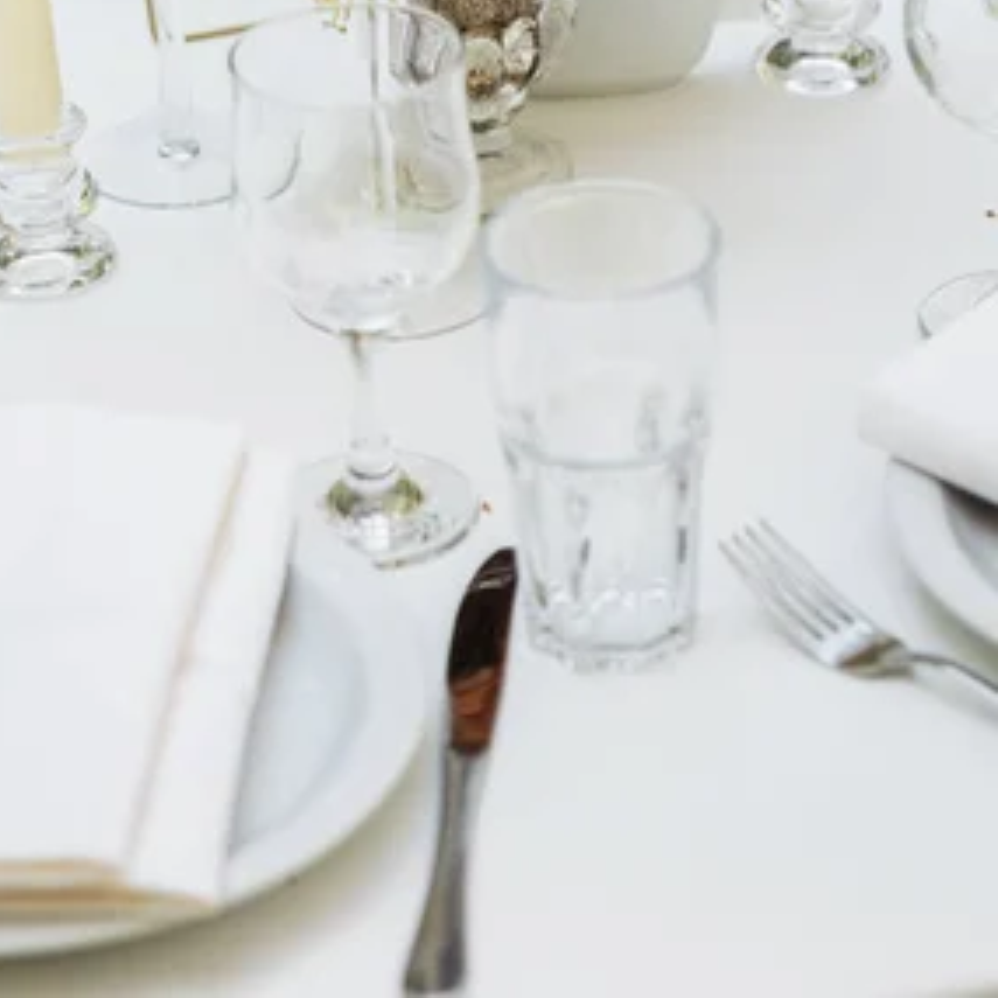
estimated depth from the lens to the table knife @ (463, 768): 4.3 feet
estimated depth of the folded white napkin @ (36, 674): 4.3 feet
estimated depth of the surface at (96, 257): 5.3 feet
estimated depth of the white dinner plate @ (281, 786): 4.3 feet
